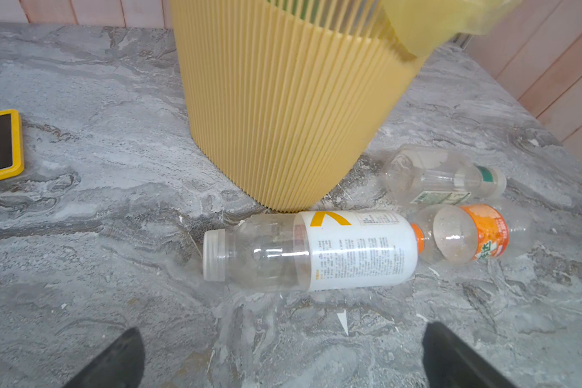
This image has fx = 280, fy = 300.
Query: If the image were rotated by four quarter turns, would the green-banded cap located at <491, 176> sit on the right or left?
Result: right
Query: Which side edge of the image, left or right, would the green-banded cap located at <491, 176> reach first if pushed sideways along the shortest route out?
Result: right
